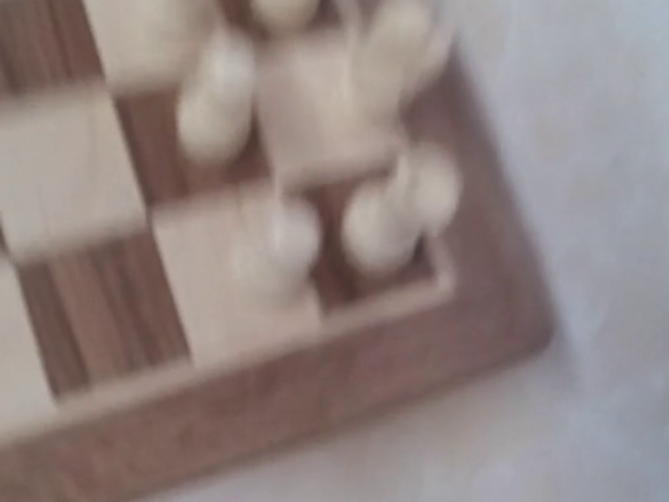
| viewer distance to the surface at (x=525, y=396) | 22.0 centimetres |
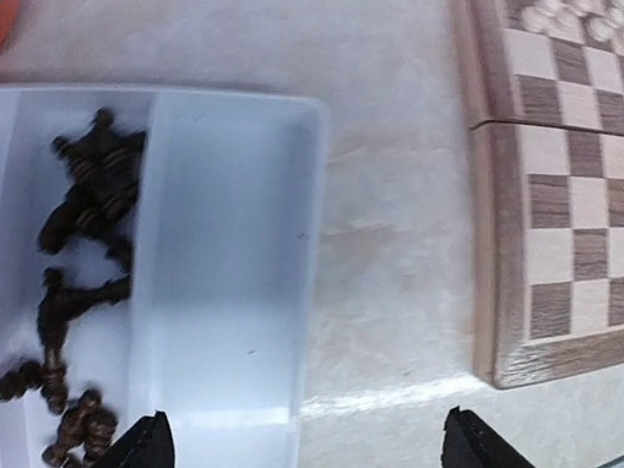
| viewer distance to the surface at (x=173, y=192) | 21.6 centimetres |
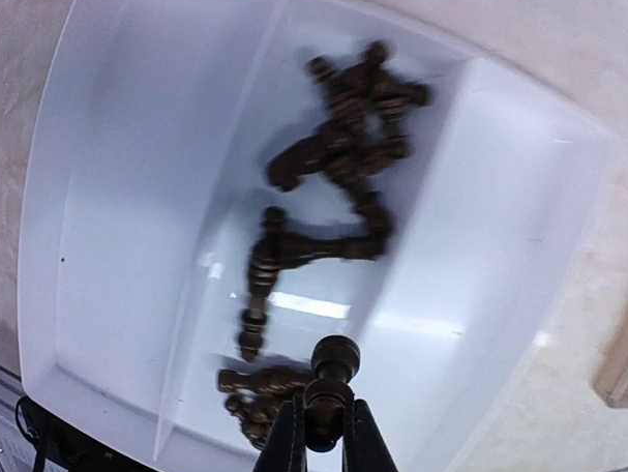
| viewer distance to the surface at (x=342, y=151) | 15.6 centimetres |
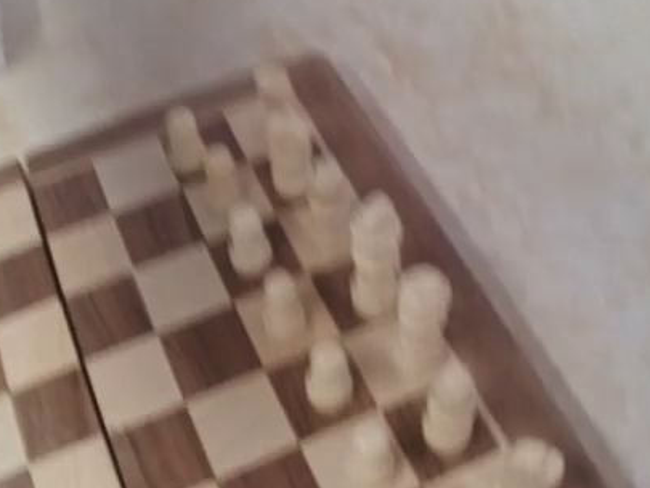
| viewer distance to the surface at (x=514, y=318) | 31.8 centimetres |
